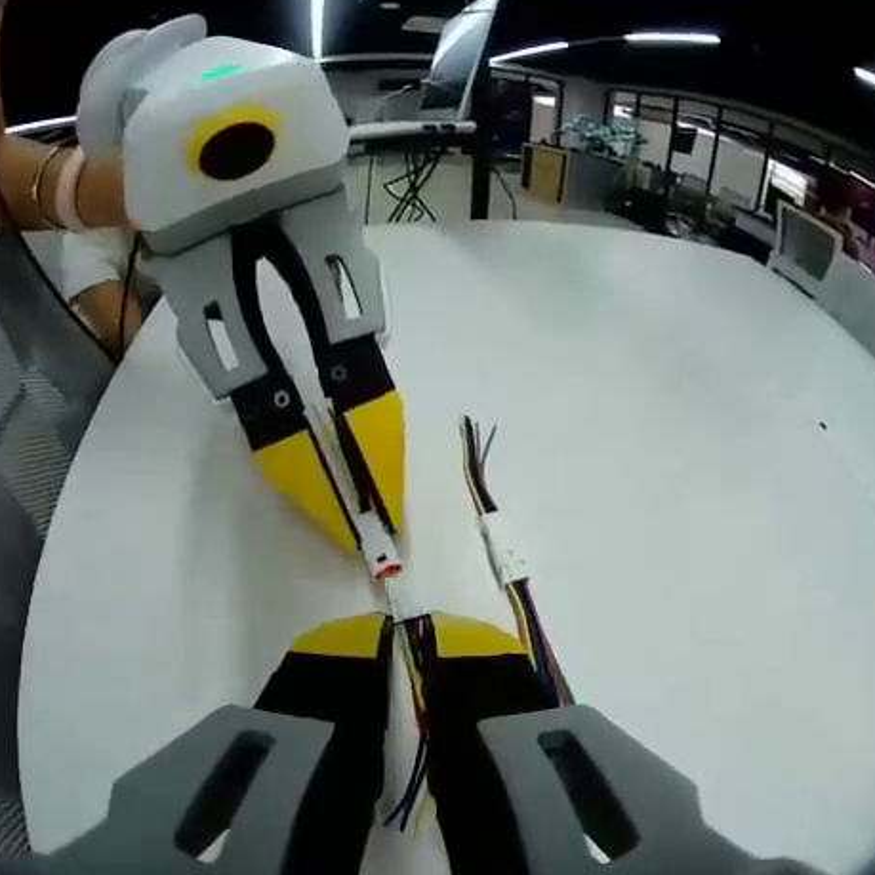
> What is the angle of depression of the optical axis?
45°
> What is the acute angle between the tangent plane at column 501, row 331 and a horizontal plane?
0°
